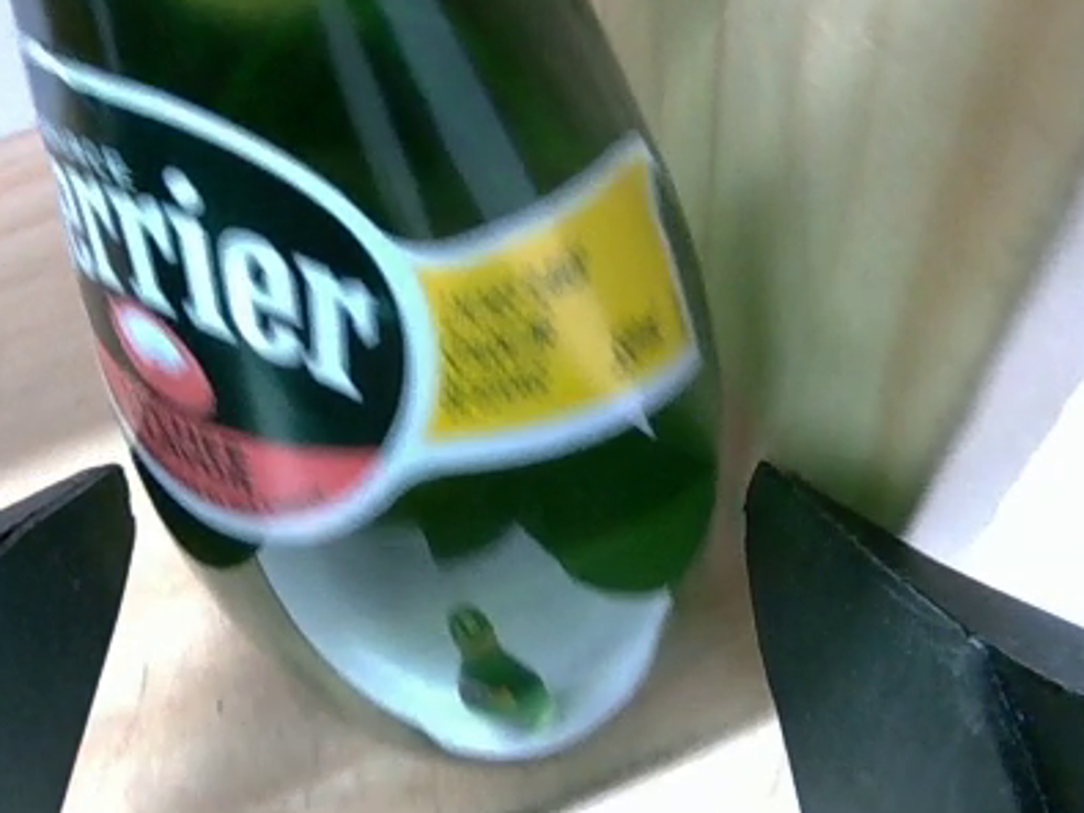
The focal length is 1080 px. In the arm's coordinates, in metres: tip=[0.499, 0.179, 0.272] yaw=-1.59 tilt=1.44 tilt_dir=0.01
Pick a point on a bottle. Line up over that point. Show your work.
Bottle: pixel (385, 259)
Going straight down, the gripper lands at: (434, 499)
Gap right in the image ≈ 0.012 m (measured in the arm's xy plane; from this camera angle, the point appears left of the landing spot)
Gap up in the image ≈ -0.015 m (measured in the arm's xy plane; from this camera angle, the point appears above the landing spot)
Image right, in the arm's axes = (cos(yaw), sin(yaw)) = (cos(-1.59), sin(-1.59)) = (-0.019, -1.000)
Image up, in the arm's axes = (-sin(yaw), cos(yaw)) = (1.000, -0.019)
Move = gap right · image right + gap up · image up = 0.012 · (-0.019, -1.000) + (-0.015) · (1.000, -0.019) = (-0.015, -0.012) m
New position = tip + move = (0.499, 0.179) + (-0.015, -0.012) = (0.484, 0.167) m
Distance to move = √((-0.015)² + (-0.012)²) = 0.019 m
Lined up already (within 0.02 m)? 0.019 < 0.02, so yes
